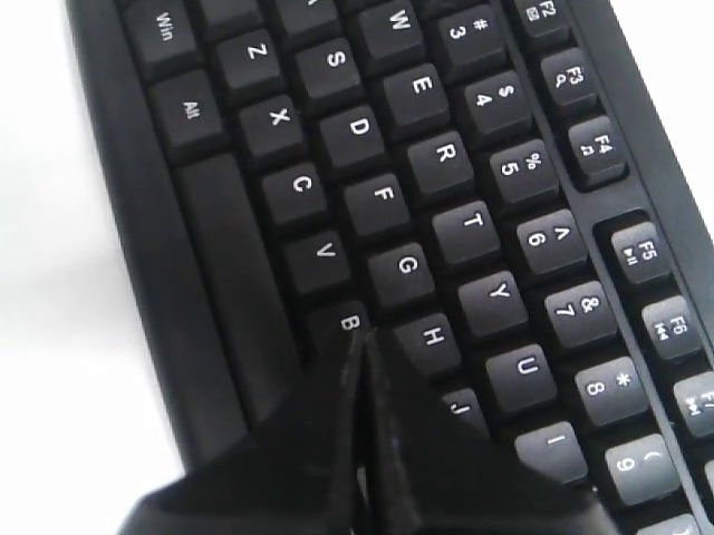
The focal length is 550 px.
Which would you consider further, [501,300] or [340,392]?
[501,300]

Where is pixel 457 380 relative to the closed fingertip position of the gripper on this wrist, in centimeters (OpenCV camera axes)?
(2.3, 0.0, 1.4)

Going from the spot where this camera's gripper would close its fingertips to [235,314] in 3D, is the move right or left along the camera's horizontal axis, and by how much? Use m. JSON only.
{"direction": "left", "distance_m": 0.032}

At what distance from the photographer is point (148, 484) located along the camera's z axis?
0.492 feet

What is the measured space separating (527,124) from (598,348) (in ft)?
0.191

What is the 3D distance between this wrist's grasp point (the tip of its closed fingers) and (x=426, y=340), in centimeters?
2.4

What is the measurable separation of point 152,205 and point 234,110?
0.033 metres

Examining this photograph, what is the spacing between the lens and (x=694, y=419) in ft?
0.425

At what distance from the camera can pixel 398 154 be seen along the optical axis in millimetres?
141

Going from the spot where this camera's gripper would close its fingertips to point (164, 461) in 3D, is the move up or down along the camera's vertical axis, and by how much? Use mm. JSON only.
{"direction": "down", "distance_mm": 25}

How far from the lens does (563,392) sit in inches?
5.27

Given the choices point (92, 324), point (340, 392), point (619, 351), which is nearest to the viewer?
point (340, 392)

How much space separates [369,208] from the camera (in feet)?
0.456

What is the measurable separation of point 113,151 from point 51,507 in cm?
9.8

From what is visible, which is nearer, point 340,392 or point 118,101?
point 340,392

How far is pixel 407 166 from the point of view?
0.460ft

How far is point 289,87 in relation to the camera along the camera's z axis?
14.5 centimetres

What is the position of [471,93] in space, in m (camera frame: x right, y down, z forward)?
(0.029, -0.039, 0.140)

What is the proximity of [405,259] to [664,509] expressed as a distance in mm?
84

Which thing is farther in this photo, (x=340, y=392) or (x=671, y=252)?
(x=671, y=252)

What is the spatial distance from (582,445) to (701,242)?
0.058 metres

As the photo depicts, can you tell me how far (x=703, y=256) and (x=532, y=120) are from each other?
0.054 m

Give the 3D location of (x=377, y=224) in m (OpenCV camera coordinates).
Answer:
(0.005, -0.005, 0.138)

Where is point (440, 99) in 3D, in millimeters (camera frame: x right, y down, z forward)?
(21, -37, 141)

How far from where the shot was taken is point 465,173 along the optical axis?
139mm

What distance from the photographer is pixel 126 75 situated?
0.487ft

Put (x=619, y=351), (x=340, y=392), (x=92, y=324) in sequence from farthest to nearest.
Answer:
(x=92, y=324) > (x=619, y=351) > (x=340, y=392)
